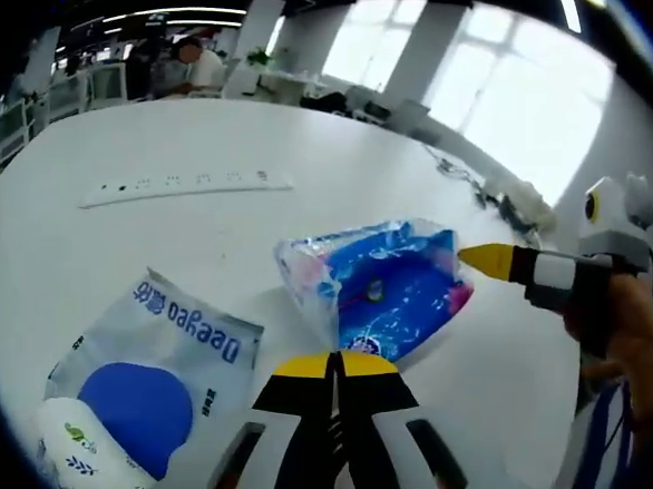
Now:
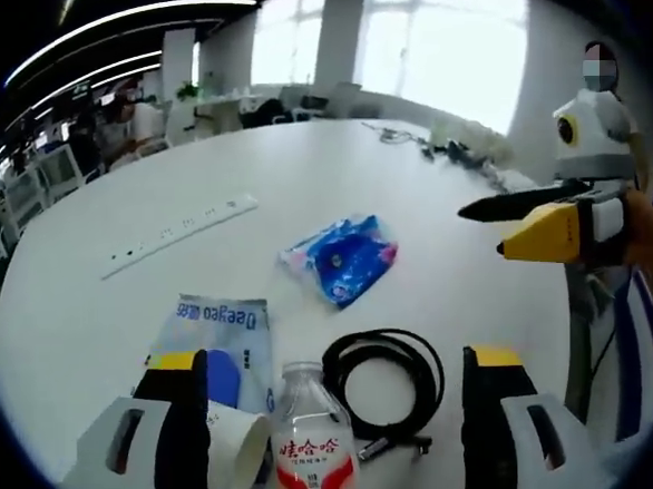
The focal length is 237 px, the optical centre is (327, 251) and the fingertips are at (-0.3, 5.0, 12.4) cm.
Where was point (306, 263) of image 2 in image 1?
[322, 284]
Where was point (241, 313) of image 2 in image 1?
[219, 333]
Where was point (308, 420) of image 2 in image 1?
out of view
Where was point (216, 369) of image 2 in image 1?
[159, 399]
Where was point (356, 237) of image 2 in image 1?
[416, 258]
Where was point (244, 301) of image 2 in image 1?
[233, 319]
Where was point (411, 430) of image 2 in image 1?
out of view
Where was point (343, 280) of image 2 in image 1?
[378, 328]
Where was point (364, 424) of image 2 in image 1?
out of view
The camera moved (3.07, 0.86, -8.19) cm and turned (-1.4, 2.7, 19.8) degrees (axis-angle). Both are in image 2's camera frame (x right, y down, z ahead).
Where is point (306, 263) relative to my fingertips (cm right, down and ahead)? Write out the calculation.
Match in image 1: (322, 284)
Lens distortion: small
With the camera's turn undone = (322, 284) rotated by (1.4, -2.7, -19.8) degrees = (322, 280)
Disparity in y = 280 - 263 = 17 px
Pixels from centre = 280 - 251 = 29 px
Depth = (focal length · move down - pixels from centre · move ahead) / disparity = (237 · 0.86 - 29 · (-8.19)) / 17 = (203.82 - (-237.51)) / 17 = 441.33 / 17 = 26.0 cm
Right of the camera = (x - centre x) · depth / focal length = (306 - 327) · 26.0 / 237 = -2.3 cm
Down from the camera = (y - centre y) · depth / focal length = (263 - 251) · 26.0 / 237 = 1.3 cm
Offset = (right, down, depth) - fingertips = (-2.3, 1.3, 26.0) - (-0.3, 5.0, 12.4) = (-2.0, -3.7, 13.6) cm
Between the fingers? no
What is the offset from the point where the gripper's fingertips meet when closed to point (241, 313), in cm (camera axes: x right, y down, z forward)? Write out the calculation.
Match in image 1: (219, 333)
Lens distortion: too large to triangulate
Depth ≈ 20.7 cm
Right of the camera ≈ -8.2 cm
Down from the camera ≈ 5.9 cm
Offset = (right, down, depth) - fingertips = (-8.2, 5.9, 20.7) - (-0.3, 5.0, 12.4) = (-7.9, 0.9, 8.3) cm
Between the fingers? no
